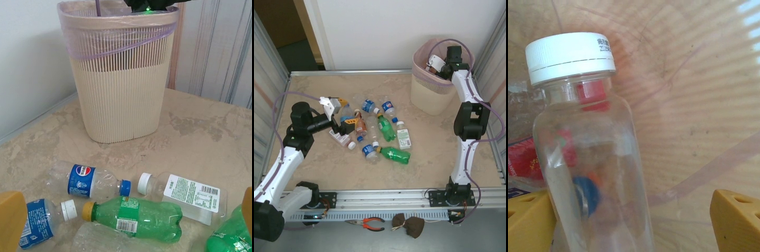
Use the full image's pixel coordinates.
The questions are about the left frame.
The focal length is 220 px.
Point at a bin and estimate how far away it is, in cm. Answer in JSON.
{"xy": [121, 92], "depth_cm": 47.3}
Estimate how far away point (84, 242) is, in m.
0.30
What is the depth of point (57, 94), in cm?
80.6
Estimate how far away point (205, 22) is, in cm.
70.9
